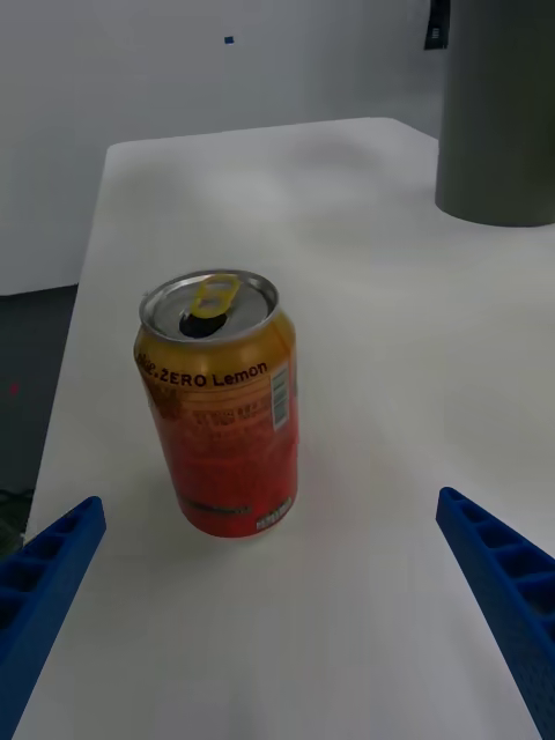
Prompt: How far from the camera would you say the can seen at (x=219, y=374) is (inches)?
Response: 6.5

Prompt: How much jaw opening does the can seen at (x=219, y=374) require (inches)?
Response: 2.4

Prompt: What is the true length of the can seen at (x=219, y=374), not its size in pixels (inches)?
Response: 5.1

